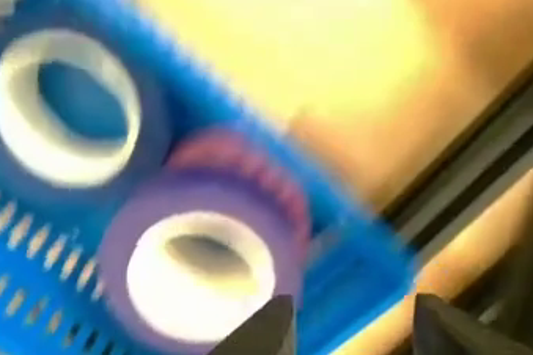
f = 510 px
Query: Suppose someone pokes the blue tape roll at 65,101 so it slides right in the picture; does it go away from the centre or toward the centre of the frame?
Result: Toward the centre
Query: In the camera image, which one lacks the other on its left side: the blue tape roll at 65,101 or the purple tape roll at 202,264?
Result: The blue tape roll
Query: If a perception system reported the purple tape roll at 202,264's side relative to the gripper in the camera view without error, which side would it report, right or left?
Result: Left
